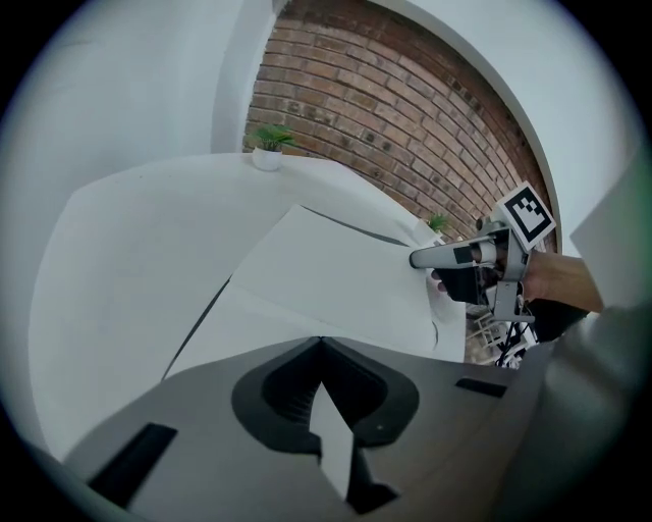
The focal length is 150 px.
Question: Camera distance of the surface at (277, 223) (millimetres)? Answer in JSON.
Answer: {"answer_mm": 181}

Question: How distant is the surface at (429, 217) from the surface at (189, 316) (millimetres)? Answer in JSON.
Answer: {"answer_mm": 973}

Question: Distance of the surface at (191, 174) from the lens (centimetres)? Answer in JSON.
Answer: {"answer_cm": 18.9}

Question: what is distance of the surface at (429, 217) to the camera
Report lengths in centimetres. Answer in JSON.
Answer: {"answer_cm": 73.1}

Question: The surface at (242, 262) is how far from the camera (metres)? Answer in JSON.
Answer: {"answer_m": 0.130}

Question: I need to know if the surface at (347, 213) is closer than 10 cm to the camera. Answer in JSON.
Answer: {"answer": false}

